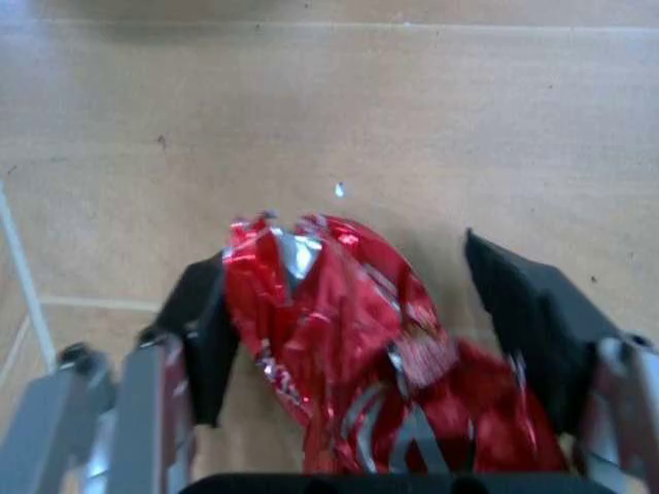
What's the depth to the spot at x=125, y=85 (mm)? 197 mm
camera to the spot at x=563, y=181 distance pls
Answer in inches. 6.4 in
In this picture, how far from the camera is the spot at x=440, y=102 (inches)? 7.1 in
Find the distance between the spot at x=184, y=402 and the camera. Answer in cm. 8.4 cm
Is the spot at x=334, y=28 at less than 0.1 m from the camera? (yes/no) no
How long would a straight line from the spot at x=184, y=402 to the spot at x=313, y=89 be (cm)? 14.5 cm
